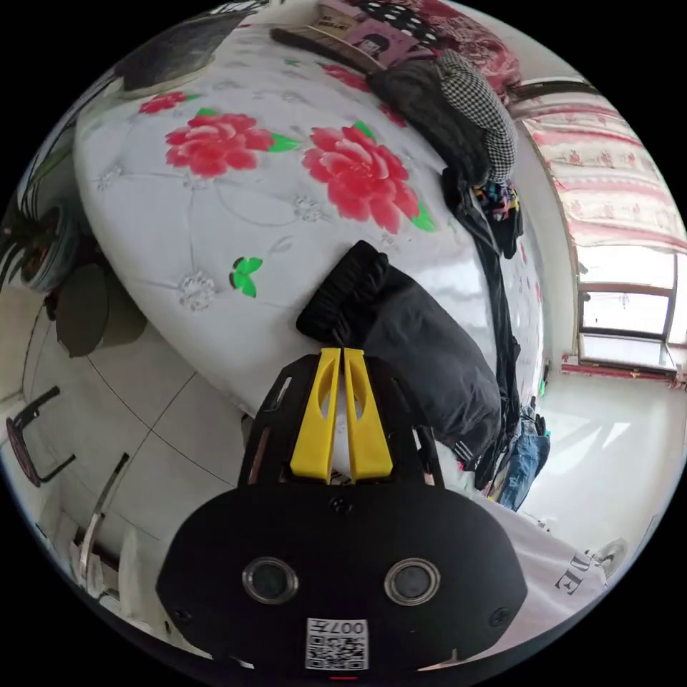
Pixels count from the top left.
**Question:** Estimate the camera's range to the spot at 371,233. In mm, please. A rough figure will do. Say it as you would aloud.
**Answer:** Two hundred forty-nine millimetres

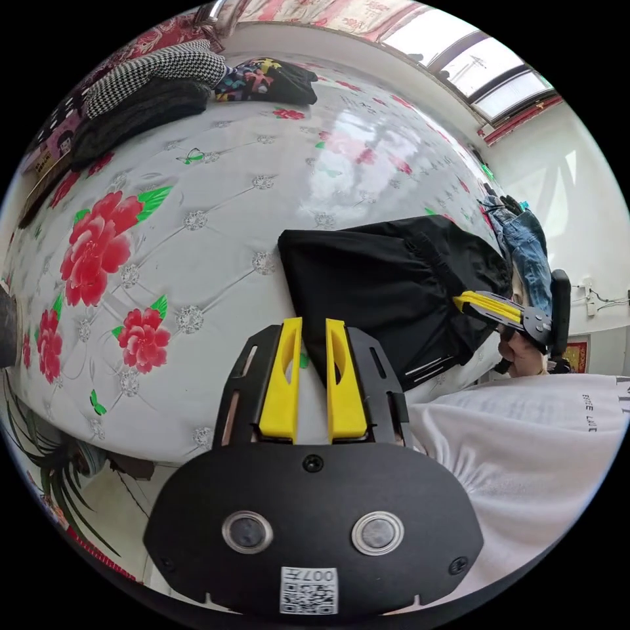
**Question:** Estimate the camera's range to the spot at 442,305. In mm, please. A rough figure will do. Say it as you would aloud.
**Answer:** Two hundred seventy-one millimetres

